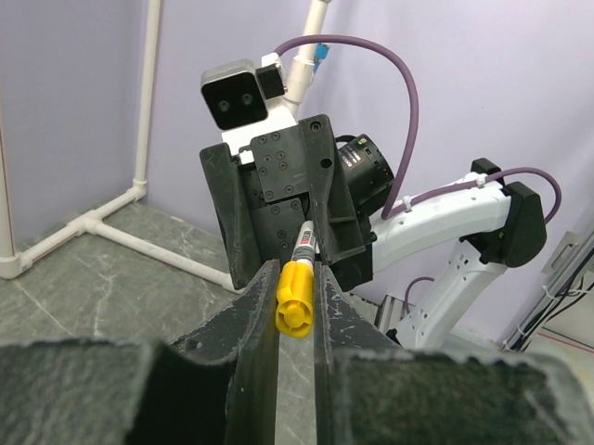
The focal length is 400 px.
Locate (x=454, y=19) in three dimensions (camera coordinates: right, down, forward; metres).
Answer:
(0.276, -0.355, 0.685)

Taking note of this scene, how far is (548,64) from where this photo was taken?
669mm

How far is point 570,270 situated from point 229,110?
75.5 cm

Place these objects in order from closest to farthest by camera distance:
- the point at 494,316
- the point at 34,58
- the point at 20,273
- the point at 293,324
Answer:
the point at 293,324, the point at 34,58, the point at 20,273, the point at 494,316

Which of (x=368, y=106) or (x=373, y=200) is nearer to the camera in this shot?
(x=373, y=200)

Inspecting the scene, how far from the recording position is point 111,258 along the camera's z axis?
0.83 m

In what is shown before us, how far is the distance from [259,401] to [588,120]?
2.727 feet

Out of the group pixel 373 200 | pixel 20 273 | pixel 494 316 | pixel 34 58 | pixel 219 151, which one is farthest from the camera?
pixel 494 316

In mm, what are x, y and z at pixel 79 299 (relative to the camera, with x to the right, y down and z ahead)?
(-384, 137, 724)

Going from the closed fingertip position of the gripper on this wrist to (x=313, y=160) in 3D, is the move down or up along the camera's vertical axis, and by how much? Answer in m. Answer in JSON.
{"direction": "up", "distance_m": 0.059}

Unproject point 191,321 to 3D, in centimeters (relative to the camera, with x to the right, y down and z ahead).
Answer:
(-19.3, 18.2, 74.7)

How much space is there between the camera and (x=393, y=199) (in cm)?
40.0

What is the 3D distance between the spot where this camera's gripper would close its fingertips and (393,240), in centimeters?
28.8

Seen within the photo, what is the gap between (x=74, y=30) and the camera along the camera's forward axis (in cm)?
72.3

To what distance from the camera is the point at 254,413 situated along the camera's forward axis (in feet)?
0.25

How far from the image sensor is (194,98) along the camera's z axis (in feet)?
2.97

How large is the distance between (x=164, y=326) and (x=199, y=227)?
37.5cm

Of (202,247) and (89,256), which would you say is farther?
(202,247)

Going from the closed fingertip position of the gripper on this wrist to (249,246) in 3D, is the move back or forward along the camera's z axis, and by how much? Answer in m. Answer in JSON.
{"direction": "forward", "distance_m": 0.093}

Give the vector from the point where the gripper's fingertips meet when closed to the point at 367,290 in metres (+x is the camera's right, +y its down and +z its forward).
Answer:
(0.167, 0.145, 0.803)

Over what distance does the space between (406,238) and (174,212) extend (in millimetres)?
773

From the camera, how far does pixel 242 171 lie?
29.3 cm

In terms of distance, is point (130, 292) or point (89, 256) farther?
point (89, 256)

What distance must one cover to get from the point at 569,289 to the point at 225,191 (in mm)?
778

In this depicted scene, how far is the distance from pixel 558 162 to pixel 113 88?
907 mm

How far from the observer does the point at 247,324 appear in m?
0.09

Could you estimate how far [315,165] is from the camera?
10.35 inches
